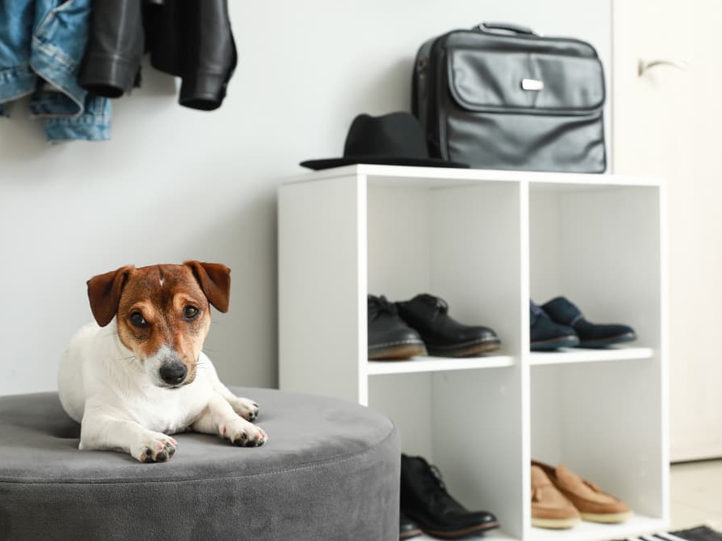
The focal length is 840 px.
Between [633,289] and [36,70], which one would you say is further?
[633,289]

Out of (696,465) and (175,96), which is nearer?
(175,96)

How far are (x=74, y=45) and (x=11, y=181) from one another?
34 cm

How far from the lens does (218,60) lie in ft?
5.62

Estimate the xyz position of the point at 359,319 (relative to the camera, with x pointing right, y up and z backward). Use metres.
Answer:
(0.00, -0.10, -1.63)

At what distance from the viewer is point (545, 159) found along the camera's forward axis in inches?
80.7

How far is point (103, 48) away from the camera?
1.61 metres

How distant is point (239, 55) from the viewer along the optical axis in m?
1.98

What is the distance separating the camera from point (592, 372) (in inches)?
85.3

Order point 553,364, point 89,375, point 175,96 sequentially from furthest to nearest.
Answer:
point 553,364, point 175,96, point 89,375

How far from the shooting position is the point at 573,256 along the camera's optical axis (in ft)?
7.39

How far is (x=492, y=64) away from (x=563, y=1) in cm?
50

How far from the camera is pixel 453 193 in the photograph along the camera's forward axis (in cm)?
204

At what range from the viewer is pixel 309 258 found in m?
1.83

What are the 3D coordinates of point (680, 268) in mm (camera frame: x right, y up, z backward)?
(959, 5, -2514)

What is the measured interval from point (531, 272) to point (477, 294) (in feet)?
1.24

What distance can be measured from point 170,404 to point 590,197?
1.41 meters

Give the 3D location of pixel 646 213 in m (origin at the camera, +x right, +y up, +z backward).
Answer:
(0.68, 0.14, -2.00)

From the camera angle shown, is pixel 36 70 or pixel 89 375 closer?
pixel 89 375

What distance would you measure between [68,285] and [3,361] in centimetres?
20

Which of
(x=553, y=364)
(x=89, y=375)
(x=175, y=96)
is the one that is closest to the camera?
(x=89, y=375)

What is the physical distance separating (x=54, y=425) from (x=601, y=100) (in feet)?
4.95

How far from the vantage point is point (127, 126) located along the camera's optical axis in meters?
1.87
